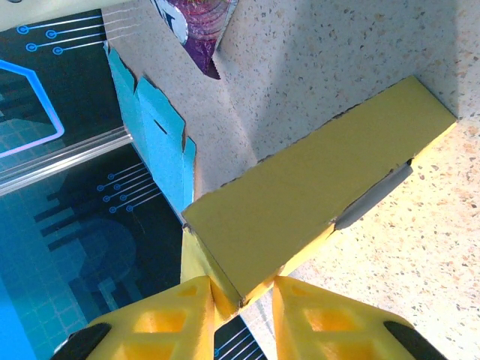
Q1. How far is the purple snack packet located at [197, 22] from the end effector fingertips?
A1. Around 203 millimetres

